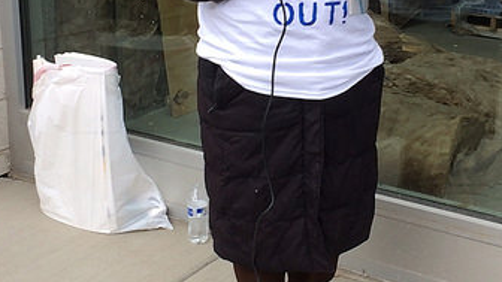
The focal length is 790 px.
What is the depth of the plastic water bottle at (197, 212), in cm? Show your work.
Edges: (196, 187), (198, 244)
True span ≈ 22.2 cm
Span in pixels = √((198 − 196)² + (244 − 187)²) = 57 px
Depth = focal length × true span / span in pixels = 790 × 22.2 / 57 = 307.7 cm
